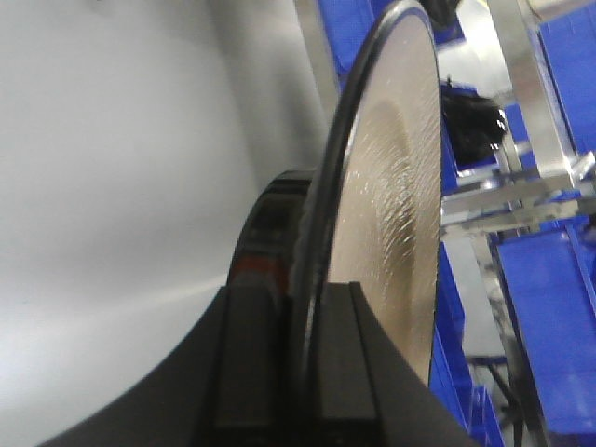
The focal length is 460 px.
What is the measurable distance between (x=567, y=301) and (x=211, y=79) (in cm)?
157.6

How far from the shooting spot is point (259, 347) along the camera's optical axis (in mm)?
85

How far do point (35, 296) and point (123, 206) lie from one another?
0.25 m

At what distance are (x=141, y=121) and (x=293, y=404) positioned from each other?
1.05m

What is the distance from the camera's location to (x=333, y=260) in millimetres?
161

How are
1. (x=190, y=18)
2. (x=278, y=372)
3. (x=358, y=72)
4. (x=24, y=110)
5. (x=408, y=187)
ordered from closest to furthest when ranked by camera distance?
(x=278, y=372) < (x=358, y=72) < (x=408, y=187) < (x=24, y=110) < (x=190, y=18)

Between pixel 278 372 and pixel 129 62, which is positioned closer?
pixel 278 372

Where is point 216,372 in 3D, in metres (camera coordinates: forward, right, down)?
(0.077, -0.012, 0.028)

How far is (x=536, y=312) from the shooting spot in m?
1.77

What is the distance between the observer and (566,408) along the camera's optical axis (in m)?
1.73

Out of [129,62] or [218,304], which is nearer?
[218,304]

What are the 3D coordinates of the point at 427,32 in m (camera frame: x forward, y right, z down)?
(0.177, 0.054, -0.067)

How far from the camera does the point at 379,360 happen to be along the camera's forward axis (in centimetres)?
8.3

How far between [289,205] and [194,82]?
144.9 cm

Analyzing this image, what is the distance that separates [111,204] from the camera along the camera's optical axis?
0.98m

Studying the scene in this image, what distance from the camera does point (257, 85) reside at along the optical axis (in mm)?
2208

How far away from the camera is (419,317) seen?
0.24 meters

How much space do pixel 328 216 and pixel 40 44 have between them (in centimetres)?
114.4

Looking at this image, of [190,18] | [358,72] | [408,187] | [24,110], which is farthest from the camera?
[190,18]

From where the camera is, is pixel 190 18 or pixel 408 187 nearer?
pixel 408 187

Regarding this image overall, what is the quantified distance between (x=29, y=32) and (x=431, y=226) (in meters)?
1.25

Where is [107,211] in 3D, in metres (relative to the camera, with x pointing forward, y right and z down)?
(0.979, -0.389, 0.016)

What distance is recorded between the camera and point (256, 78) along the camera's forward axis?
88.90 inches
